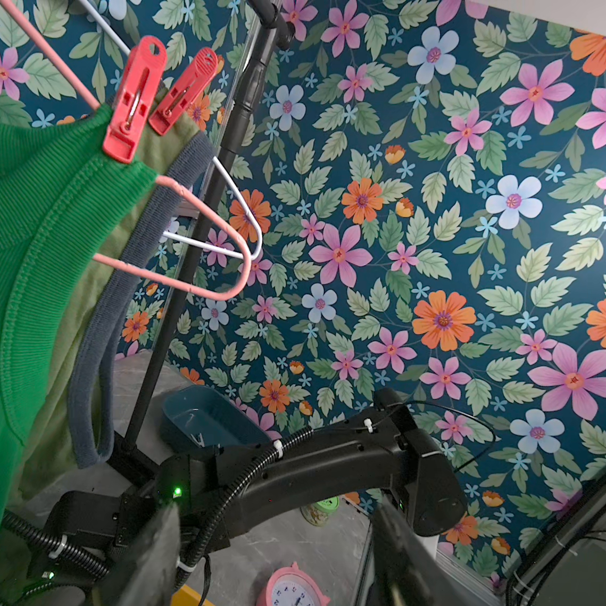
According to the wrist camera, the red clothespin located at x=147, y=58 sits relative to the claw's center line at 0.118 m up.
Compared with the jaws, the red clothespin located at x=147, y=58 is off to the left.
The gripper's remaining advance to be level with the red clothespin located at x=147, y=58 is 0.152 m.
